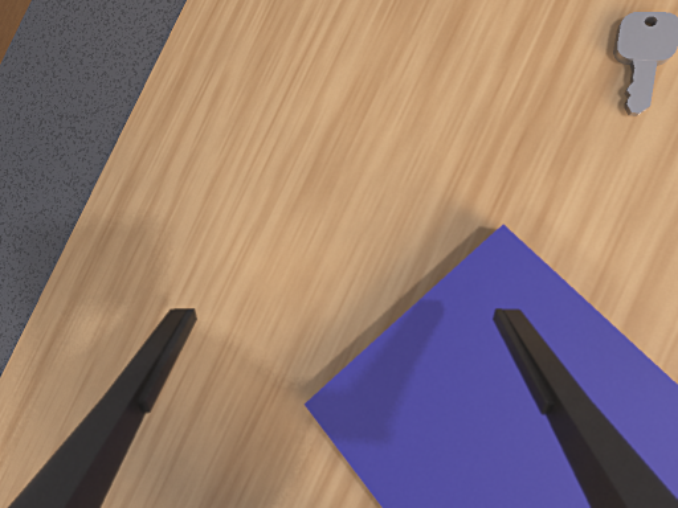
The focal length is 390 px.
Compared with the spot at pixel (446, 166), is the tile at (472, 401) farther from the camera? no
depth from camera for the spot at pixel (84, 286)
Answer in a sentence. In camera coordinates, the spot at pixel (84, 286) has a depth of 18.9 cm.
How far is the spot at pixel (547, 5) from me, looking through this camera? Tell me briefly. The spot at pixel (547, 5) sits 15.5 cm from the camera.
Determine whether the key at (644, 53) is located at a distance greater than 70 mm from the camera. yes
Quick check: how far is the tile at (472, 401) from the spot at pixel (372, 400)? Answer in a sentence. The direct distance between the tile at (472, 401) and the spot at pixel (372, 400) works out to 3.4 cm.
